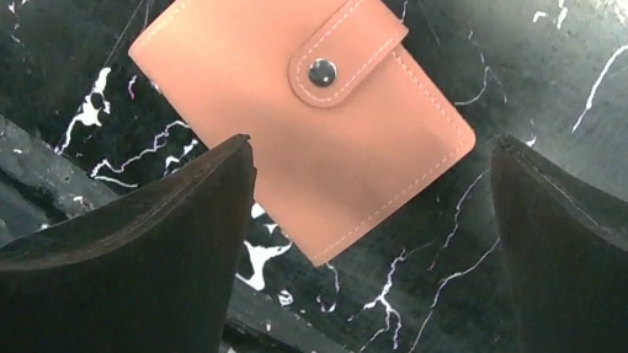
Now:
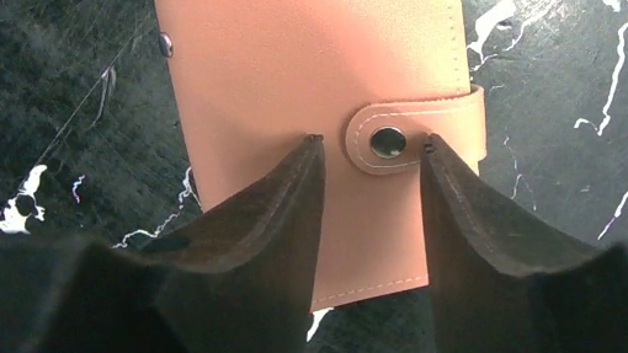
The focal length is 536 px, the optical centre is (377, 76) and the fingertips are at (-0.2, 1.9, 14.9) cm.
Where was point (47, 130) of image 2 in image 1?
[109, 40]
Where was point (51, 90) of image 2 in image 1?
[111, 8]
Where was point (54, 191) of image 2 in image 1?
[116, 89]
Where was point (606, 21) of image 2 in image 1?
out of view
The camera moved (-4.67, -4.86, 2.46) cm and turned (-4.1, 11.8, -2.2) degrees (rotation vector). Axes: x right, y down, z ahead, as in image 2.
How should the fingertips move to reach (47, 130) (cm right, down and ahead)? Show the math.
Match in image 1: (109, 40)
Lens distortion: small
Corrected for the turn = (109, 40) rotated by (4.1, -11.8, 2.2) degrees = (-48, -21)
Shift in y = -21 - 130 = -151 px
Pixels from centre = -21 - 76 = -97 px
Depth = (focal length * move down - pixels from centre * move ahead) / shift = (536 * (-4.86) - (-97) * 2.46) / (-151) = (-2604.96 - (-238.62)) / (-151) = -2366.34 / (-151) = 15.7 cm
Right of the camera = (x - centre x) * depth / focal length = (47 - 377) * 15.7 / 536 = -9.7 cm
Down from the camera = (y - centre y) * depth / focal length = (130 - 76) * 15.7 / 536 = 1.6 cm
Offset = (right, down, depth) - fingertips = (-9.7, 1.6, 15.7) - (-0.2, 1.9, 14.9) = (-9.5, -0.3, 0.8) cm
Would the fingertips close on that exact spot? no
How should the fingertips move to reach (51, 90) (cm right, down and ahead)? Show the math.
Match in image 1: (111, 8)
Lens distortion: small
Corrected for the turn = (111, 8) rotated by (4.1, -11.8, 2.2) degrees = (-46, -58)
Shift in y = -58 - 90 = -148 px
Pixels from centre = -58 - 76 = -134 px
Depth = (focal length * move down - pixels from centre * move ahead) / shift = (536 * (-4.86) - (-134) * 2.46) / (-148) = (-2604.96 - (-329.64)) / (-148) = -2275.32 / (-148) = 15.4 cm
Right of the camera = (x - centre x) * depth / focal length = (51 - 377) * 15.4 / 536 = -9.4 cm
Down from the camera = (y - centre y) * depth / focal length = (90 - 76) * 15.4 / 536 = 0.4 cm
Offset = (right, down, depth) - fingertips = (-9.4, 0.4, 15.4) - (-0.2, 1.9, 14.9) = (-9.2, -1.5, 0.5) cm
Would the fingertips close on that exact spot? no
